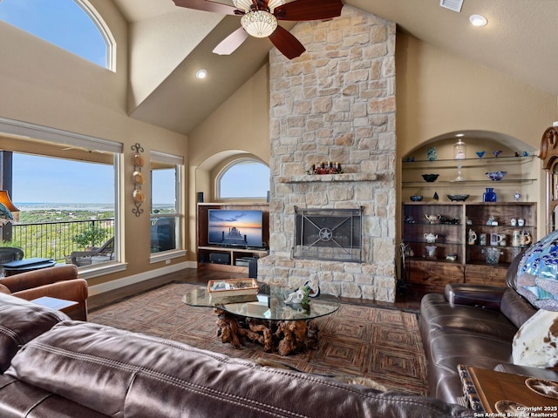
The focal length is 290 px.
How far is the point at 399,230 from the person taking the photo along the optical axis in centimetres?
435

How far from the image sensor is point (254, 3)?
237 centimetres

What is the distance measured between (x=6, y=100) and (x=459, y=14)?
4.88m

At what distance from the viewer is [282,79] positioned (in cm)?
468

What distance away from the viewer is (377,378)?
2111mm

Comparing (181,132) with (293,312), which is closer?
(293,312)

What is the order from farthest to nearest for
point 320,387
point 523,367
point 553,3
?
1. point 553,3
2. point 523,367
3. point 320,387

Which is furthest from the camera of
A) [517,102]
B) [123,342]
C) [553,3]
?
[517,102]

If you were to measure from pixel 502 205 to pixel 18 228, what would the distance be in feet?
20.9

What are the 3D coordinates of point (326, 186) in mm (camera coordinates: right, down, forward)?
(717, -335, 4410)

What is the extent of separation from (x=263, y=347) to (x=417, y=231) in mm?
3193

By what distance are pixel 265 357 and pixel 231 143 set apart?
394 centimetres

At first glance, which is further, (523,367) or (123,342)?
(523,367)

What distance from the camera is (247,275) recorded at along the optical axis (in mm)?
5227

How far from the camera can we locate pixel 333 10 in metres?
2.47

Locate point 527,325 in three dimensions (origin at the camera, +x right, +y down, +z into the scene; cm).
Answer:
(126, 59, 149)

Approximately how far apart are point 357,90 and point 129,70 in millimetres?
3459

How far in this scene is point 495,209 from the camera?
13.9ft

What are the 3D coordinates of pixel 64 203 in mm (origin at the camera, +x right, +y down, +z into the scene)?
(-2924, -77, 3979)

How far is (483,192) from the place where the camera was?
14.0ft

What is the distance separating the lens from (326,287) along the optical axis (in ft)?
13.8

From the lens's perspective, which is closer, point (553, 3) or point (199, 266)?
point (553, 3)

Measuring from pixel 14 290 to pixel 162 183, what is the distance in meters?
3.20
